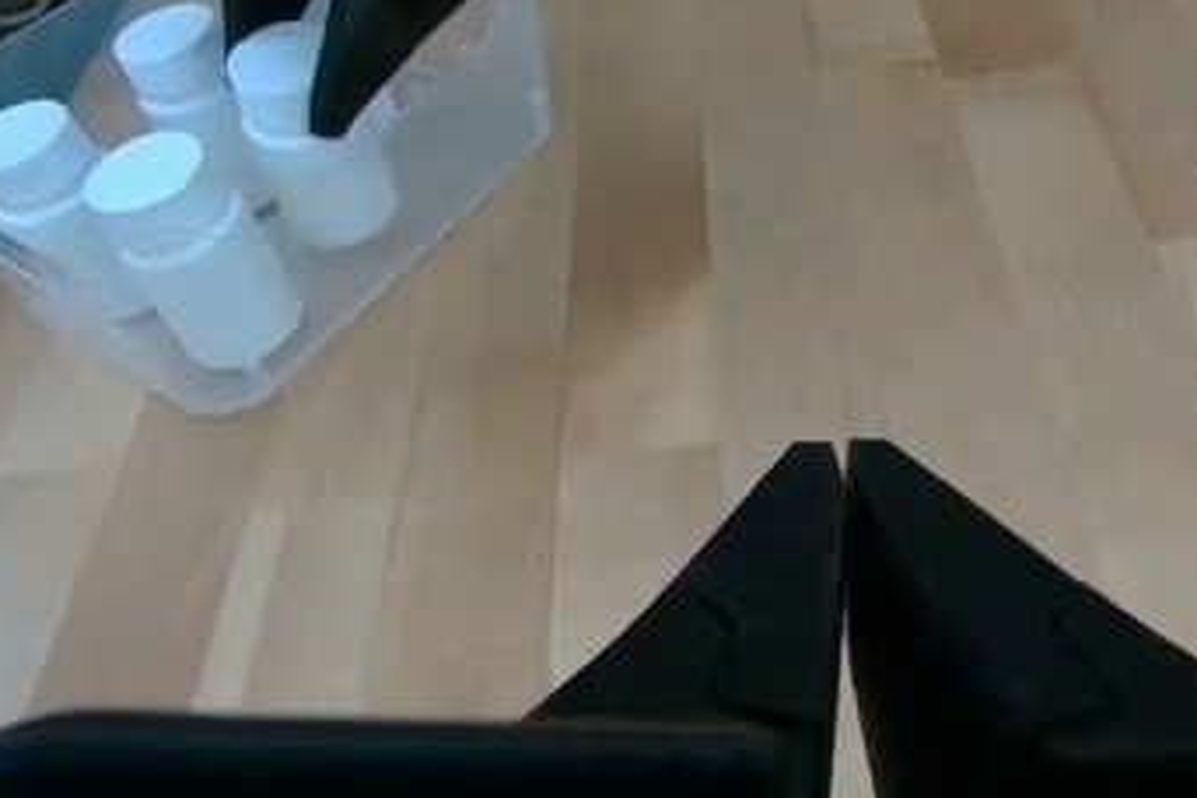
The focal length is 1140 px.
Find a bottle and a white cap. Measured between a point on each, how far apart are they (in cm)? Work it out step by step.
Bottle: pixel (173, 211), depth ≈ 32.3 cm
White cap: pixel (26, 152), depth ≈ 34.7 cm
Gap across the image ≈ 6.0 cm
Depth gap = 34.7 − 32.3 = 2.4 cm
Total distance = √(gap across the image² + depth gap²) = √(6.0² + 2.4²) = 6.5 cm
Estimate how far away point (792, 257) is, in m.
0.369
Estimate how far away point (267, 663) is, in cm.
29.3
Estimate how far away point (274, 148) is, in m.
0.353
